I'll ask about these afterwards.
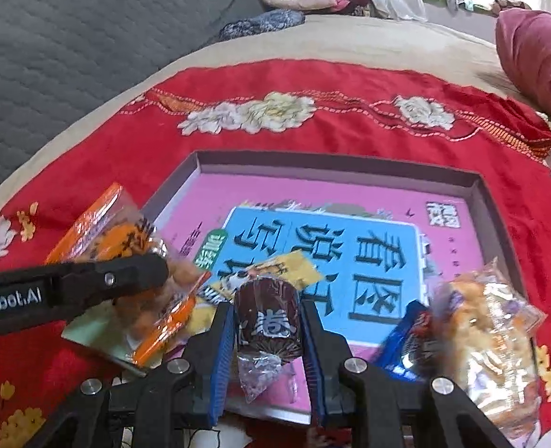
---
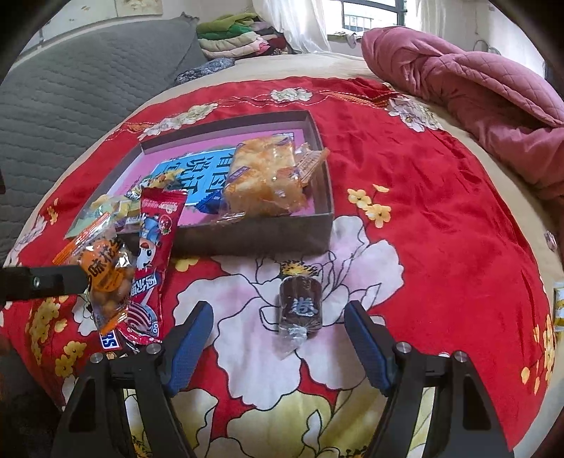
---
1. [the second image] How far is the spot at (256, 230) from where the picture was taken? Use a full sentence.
Along the camera's viewing axis, the spot at (256, 230) is 14.8 cm out.
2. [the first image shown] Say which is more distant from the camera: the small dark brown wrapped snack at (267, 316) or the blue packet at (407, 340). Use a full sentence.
Of the pair the small dark brown wrapped snack at (267, 316) and the blue packet at (407, 340), the one farther out is the blue packet.
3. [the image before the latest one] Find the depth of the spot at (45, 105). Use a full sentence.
In camera coordinates, the spot at (45, 105) has a depth of 47.8 cm.
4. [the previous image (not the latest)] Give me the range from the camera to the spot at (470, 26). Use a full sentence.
The distance between the lens and the spot at (470, 26) is 172.5 cm.
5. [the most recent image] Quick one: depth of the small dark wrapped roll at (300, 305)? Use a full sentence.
The small dark wrapped roll at (300, 305) sits 11.6 cm from the camera.
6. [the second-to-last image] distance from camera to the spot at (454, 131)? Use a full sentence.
The spot at (454, 131) is at a depth of 33.2 cm.
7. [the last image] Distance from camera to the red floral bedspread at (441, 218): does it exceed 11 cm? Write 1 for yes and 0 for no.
1
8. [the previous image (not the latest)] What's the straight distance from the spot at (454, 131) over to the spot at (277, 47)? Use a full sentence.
The distance separating the spot at (454, 131) and the spot at (277, 47) is roughly 63.2 cm.
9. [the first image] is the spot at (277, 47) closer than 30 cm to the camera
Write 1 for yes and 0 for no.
0
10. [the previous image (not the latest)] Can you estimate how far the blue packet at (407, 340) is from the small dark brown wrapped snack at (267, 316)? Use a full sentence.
The distance of the small dark brown wrapped snack at (267, 316) from the blue packet at (407, 340) is about 9.3 cm.
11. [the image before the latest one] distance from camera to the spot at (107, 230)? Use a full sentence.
The picture puts the spot at (107, 230) at a depth of 13.7 cm.
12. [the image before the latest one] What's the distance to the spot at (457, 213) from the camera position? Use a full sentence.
The spot at (457, 213) is at a depth of 23.6 cm.
